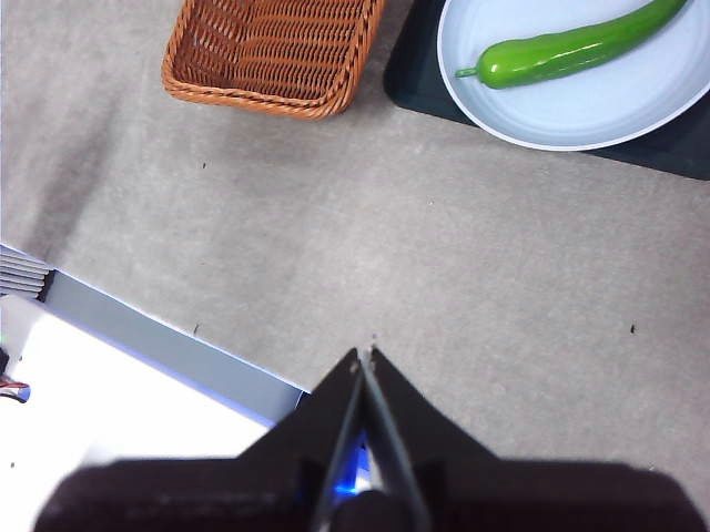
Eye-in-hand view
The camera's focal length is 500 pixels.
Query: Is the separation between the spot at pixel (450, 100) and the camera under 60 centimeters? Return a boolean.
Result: True
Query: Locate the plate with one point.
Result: (621, 116)
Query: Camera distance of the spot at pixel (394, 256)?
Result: About 39.4 centimeters.
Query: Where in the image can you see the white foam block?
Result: Not in this picture.
